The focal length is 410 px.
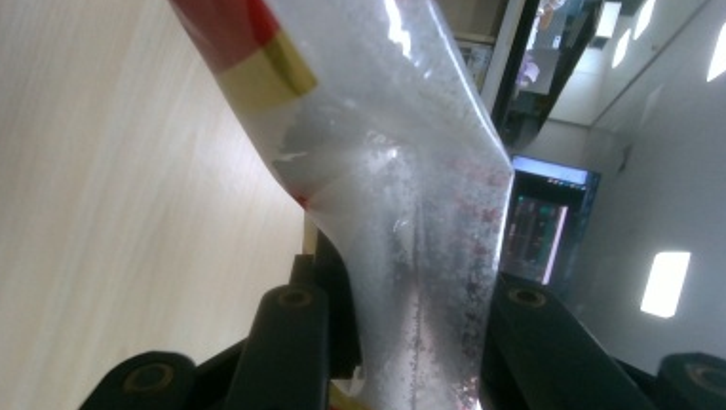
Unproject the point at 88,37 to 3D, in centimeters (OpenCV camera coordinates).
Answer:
(-11.4, -7.0, 16.6)

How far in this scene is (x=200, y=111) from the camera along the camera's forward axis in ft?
0.77

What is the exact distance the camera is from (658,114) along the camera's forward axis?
10.891ft

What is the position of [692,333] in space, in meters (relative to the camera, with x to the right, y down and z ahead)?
(2.086, 0.813, 2.682)

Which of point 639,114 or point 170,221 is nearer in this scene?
point 170,221

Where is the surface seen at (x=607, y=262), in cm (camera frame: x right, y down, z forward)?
(201.2, 47.9, 347.1)

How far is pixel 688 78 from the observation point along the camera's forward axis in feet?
10.20

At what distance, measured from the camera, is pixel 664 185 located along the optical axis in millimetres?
3131

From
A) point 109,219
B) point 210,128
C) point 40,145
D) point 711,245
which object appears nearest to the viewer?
point 40,145

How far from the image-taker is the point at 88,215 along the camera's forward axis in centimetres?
18.3

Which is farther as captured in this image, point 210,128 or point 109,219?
point 210,128

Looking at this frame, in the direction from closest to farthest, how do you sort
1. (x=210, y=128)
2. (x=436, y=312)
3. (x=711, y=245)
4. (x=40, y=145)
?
(x=436, y=312), (x=40, y=145), (x=210, y=128), (x=711, y=245)

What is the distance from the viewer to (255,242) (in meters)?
0.32

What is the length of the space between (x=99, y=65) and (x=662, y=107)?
4.05 meters

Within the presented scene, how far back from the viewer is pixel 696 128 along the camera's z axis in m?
2.96

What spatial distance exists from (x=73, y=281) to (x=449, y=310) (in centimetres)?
18.6

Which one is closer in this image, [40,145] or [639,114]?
[40,145]

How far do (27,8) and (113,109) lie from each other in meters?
0.05

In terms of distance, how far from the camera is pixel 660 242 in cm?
305.3

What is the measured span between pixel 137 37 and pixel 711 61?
3.88 metres

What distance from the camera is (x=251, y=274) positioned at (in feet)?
1.08

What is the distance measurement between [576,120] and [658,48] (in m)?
0.80

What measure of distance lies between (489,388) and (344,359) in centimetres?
2.6
